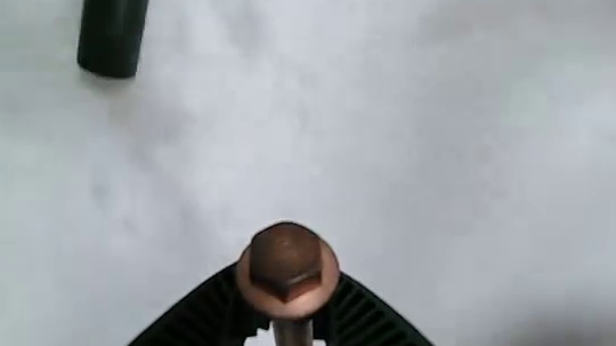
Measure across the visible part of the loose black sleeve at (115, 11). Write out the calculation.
Physical span ≈ 2.0 cm
Edge pixels: (82, 7), (145, 16)
Apparent span = sqrt((145 - 82)^2 + (16 - 7)^2) = 64 px
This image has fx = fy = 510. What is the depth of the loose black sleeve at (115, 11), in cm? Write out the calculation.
Depth = focal length * physical span / apparent span = 510 * 2.0 / 64 = 15.9 cm
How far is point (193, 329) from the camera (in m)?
0.103
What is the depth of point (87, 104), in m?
0.182
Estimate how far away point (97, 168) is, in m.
0.193
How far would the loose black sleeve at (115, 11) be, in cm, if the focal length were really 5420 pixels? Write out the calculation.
Depth = focal length * physical span / apparent span = 5420 * 2.0 / 64 = 169.4 cm
